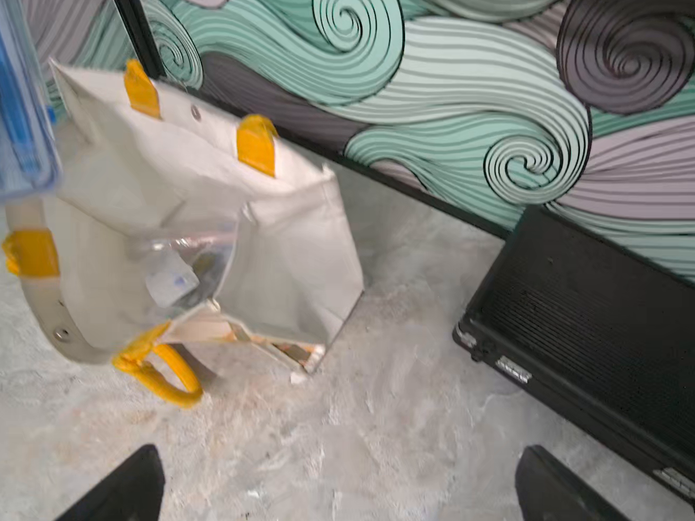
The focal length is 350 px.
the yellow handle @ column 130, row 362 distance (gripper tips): 225 mm
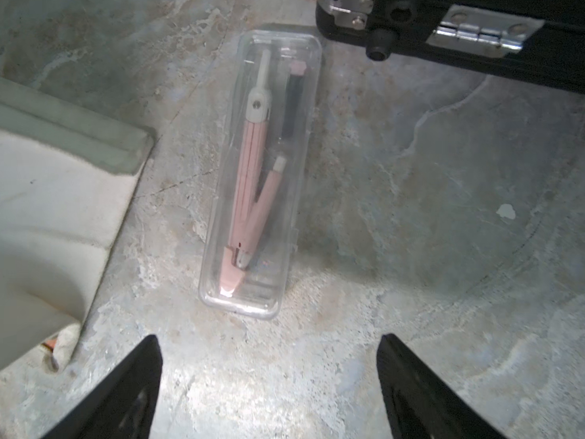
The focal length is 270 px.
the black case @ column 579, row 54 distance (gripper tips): 164 mm
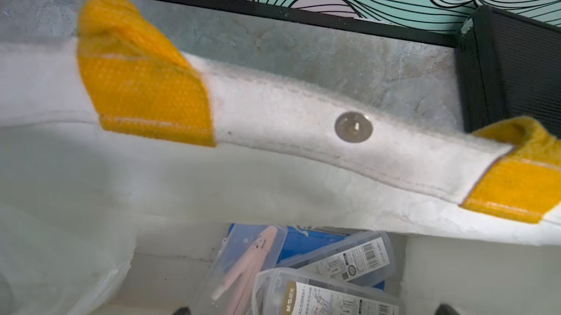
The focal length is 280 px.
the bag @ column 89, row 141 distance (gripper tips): 101 mm
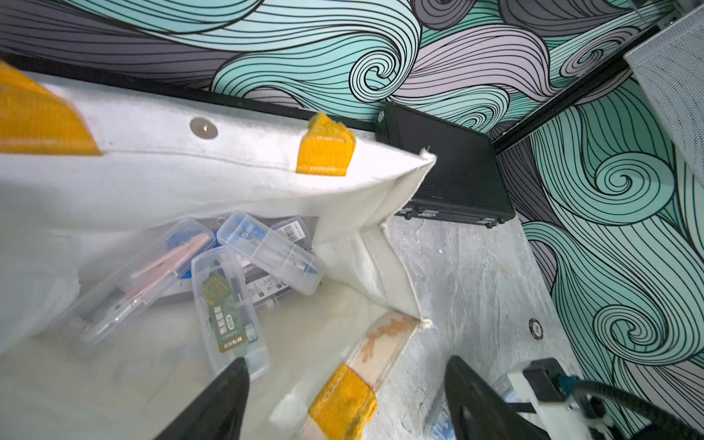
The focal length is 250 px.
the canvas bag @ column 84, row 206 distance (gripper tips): 171 mm
